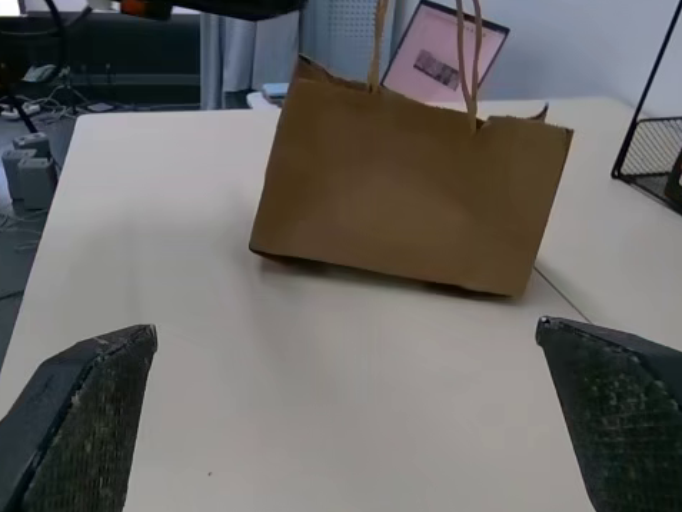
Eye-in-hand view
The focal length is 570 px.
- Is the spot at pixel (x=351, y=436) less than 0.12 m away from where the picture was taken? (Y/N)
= N
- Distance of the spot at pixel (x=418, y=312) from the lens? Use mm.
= 398
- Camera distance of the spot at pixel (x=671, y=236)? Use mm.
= 542
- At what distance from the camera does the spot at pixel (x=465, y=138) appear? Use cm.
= 39.9
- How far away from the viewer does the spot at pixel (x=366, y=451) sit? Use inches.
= 11.4
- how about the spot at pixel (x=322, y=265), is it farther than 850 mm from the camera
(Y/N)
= N
